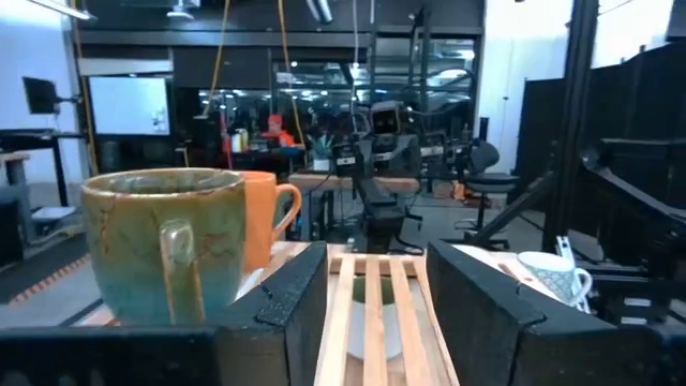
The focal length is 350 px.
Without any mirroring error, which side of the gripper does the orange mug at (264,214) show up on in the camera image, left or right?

left

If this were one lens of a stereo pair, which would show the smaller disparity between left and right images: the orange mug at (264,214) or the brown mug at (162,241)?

the orange mug

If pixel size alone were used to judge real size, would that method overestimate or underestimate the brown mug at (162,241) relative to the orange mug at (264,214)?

overestimate

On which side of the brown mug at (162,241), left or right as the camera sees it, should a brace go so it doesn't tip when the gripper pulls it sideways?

right

